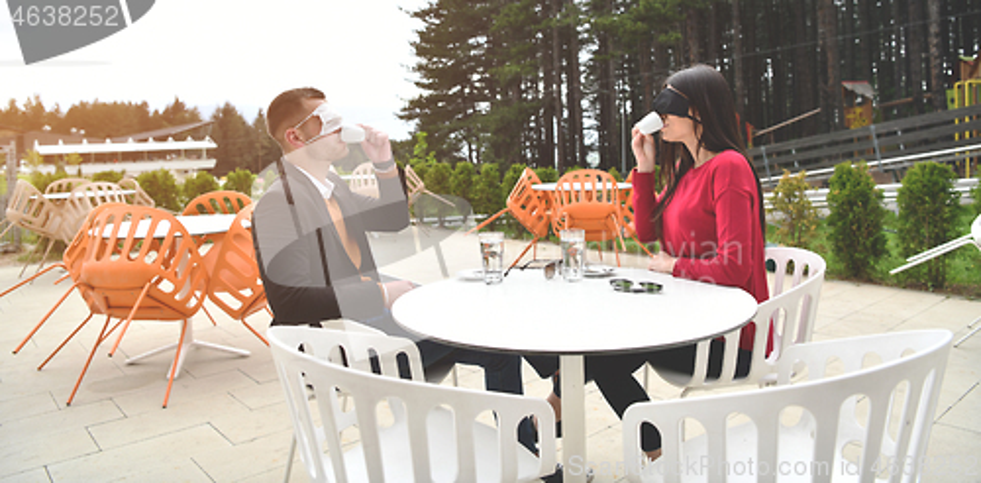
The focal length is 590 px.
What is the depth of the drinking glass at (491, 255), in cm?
170.9
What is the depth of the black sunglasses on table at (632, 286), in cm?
157.2
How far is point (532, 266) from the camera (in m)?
1.83
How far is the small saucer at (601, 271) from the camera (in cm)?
185.9
